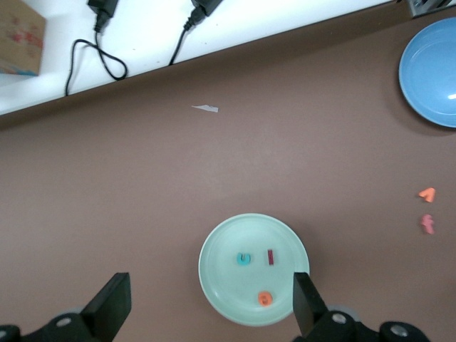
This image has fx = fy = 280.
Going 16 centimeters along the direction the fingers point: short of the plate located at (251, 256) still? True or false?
true

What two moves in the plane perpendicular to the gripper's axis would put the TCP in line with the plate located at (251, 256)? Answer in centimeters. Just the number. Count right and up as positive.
[4.8, -12.1]

